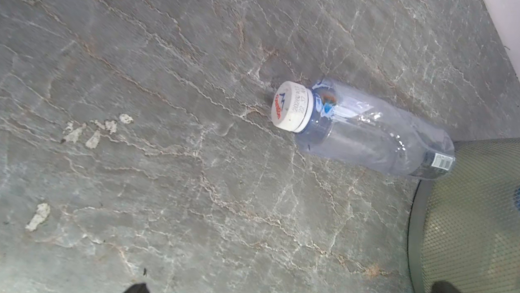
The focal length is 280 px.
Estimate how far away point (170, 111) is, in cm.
19.2
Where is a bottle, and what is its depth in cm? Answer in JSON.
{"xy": [344, 123], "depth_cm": 19.8}
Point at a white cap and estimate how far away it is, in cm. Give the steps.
Position in the image: (292, 105)
Opposite edges: (284, 129), (299, 84)
Size in pixels = √((299 − 284)² + (129 − 84)²) = 47 px
Real size ≈ 3.1 cm
Depth = focal length × real size / size in pixels = 280 × 3.1 / 47 = 18.5 cm
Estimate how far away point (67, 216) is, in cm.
16.5
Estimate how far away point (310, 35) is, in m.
0.25
